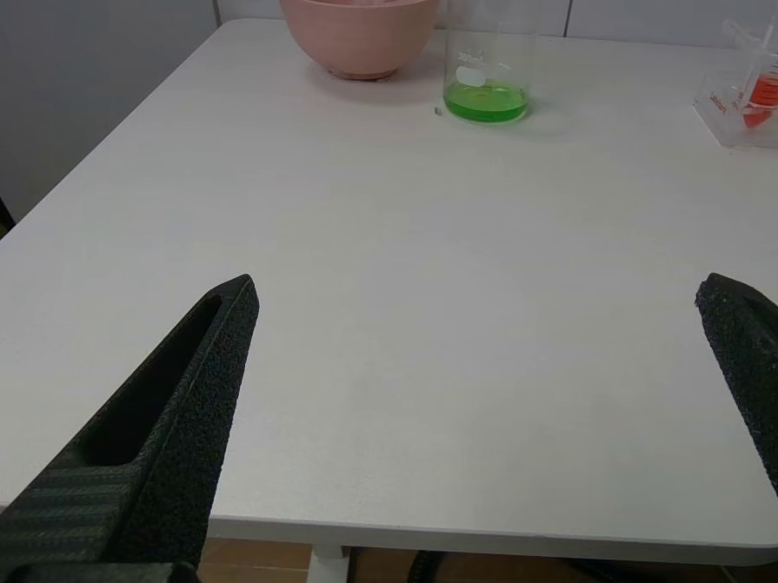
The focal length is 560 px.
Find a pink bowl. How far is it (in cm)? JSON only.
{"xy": [360, 37], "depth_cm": 47.5}
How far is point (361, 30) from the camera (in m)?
0.468
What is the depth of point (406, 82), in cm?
52.1
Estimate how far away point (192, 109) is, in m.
0.467
